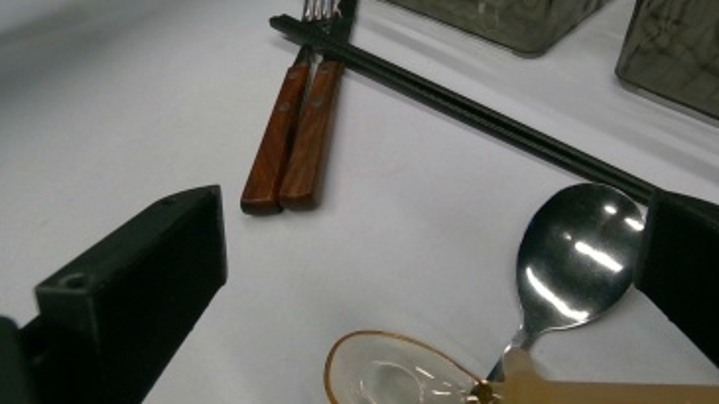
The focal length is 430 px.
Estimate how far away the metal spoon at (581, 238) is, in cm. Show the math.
True span ≈ 4.8 cm
Edges: (560, 327), (594, 185)
Span in pixels = √((594 - 560)² + (327 - 185)²) = 146 px
Depth = focal length × true span / span in pixels = 430 × 4.8 / 146 = 14.1 cm
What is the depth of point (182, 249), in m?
0.069
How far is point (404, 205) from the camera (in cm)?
17.5
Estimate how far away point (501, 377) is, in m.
0.122
